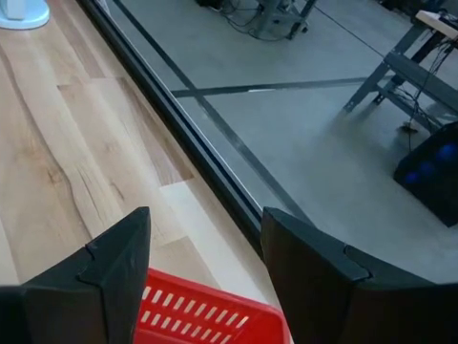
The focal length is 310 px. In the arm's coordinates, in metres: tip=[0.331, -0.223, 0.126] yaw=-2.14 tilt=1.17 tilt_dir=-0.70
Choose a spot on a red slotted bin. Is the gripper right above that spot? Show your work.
Red slotted bin: pixel (194, 311)
Spot straight below the gripper: (137, 342)
Error right in the image ≈ 0.026 m
Error up in the image ≈ 0.009 m
Image right, in the arm's axes = (cos(yaw), sin(yaw)) = (cos(-2.14), sin(-2.14)) = (-0.539, -0.842)
Image up, in the arm's axes = (-sin(yaw), cos(yaw)) = (0.842, -0.539)
Move = error right × image right + error up × image up = 0.026 × (-0.539, -0.842) + 0.009 × (0.842, -0.539) = (-0.006, -0.027) m
Goal = tip + move = (0.331, -0.223) + (-0.006, -0.027) = (0.325, -0.250) m
Length of the move = √((-0.006)² + (-0.027)²) = 0.028 m
Lined up (within 0.02 m)? 0.028 ≥ 0.02, so no
